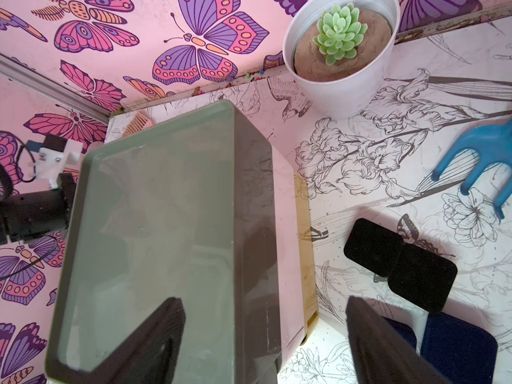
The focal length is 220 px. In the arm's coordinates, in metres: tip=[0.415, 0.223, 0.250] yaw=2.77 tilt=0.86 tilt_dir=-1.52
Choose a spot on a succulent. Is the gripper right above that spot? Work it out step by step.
Succulent: at (340, 56)
Going straight down, the gripper lands at: (337, 276)
Gap right in the picture ≈ 0.039 m
Gap up in the picture ≈ 0.229 m
Picture right, in the arm's axes = (cos(yaw), sin(yaw)) = (cos(2.77), sin(2.77)) = (-0.932, 0.363)
Picture up, in the arm's axes = (-sin(yaw), cos(yaw)) = (-0.363, -0.932)
Move = gap right × picture right + gap up × picture up = 0.039 × (-0.932, 0.363) + 0.229 × (-0.363, -0.932) = (-0.119, -0.199) m
Goal = tip + move = (0.415, 0.223) + (-0.119, -0.199) = (0.296, 0.024) m
Length of the move = √((-0.119)² + (-0.199)²) = 0.232 m
Lined up (within 0.02 m)? 0.232 ≥ 0.02, so no
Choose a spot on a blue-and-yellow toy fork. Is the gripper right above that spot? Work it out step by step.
Blue-and-yellow toy fork: at (493, 153)
Going straight down, the gripper lands at: (337, 276)
Gap right in the picture ≈ 0.188 m
Gap up in the picture ≈ 0.132 m
Picture right, in the arm's axes = (cos(yaw), sin(yaw)) = (cos(2.77), sin(2.77)) = (-0.932, 0.363)
Picture up, in the arm's axes = (-sin(yaw), cos(yaw)) = (-0.363, -0.932)
Move = gap right × picture right + gap up × picture up = 0.188 × (-0.932, 0.363) + 0.132 × (-0.363, -0.932) = (-0.223, -0.055) m
Goal = tip + move = (0.415, 0.223) + (-0.223, -0.055) = (0.192, 0.168) m
Length of the move = √((-0.223)² + (-0.055)²) = 0.230 m
Lined up (within 0.02 m)? 0.230 ≥ 0.02, so no
